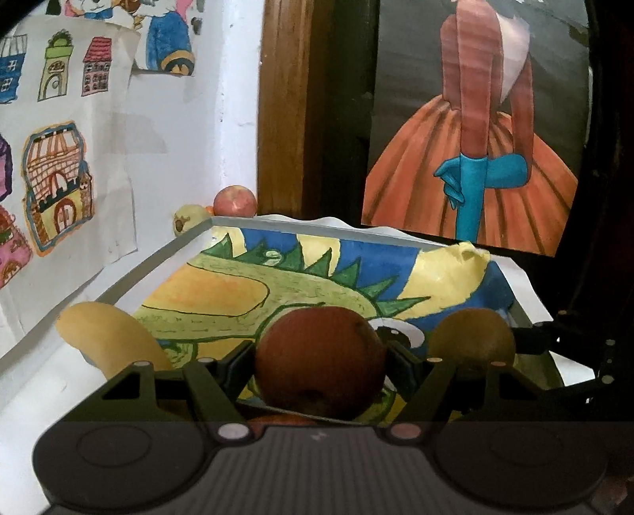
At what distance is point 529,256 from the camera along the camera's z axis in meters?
0.669

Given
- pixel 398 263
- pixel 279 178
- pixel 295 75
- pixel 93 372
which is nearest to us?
pixel 93 372

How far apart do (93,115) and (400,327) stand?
34.8cm

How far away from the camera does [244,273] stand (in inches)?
12.29

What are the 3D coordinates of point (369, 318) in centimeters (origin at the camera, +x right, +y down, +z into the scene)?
(4.4, 3.8, 25.4)

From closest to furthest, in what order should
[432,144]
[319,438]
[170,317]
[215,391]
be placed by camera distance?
[319,438] → [215,391] → [170,317] → [432,144]

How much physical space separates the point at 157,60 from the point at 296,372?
1.193 ft

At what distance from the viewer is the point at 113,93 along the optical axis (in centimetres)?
19.5

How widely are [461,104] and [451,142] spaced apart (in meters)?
0.097

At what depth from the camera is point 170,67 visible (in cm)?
26.2

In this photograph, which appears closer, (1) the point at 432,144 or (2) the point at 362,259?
(2) the point at 362,259

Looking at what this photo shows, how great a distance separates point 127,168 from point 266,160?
9.43 inches

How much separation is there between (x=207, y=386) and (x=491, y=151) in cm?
72.4

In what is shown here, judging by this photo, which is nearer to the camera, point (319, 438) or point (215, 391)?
point (319, 438)

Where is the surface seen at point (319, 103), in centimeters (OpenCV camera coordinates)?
(0.1, -31.9, 48.2)

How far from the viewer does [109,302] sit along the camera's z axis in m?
0.204

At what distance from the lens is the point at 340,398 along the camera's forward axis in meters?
0.115

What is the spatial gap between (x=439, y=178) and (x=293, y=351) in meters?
0.629

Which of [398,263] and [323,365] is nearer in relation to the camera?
[323,365]

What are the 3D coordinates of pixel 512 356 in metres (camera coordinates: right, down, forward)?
(0.121, 0.051, 0.149)

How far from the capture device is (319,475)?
0.046m

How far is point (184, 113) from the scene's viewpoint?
1.070 ft

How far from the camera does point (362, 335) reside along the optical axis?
0.131m
